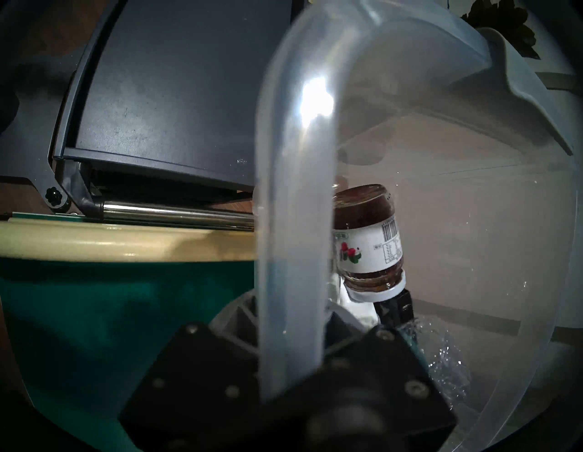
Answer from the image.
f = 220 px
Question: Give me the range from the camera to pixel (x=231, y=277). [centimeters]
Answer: 46.0 centimeters

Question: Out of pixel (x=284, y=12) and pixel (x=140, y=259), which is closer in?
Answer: pixel (x=140, y=259)

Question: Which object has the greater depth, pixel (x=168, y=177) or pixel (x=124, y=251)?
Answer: pixel (x=168, y=177)

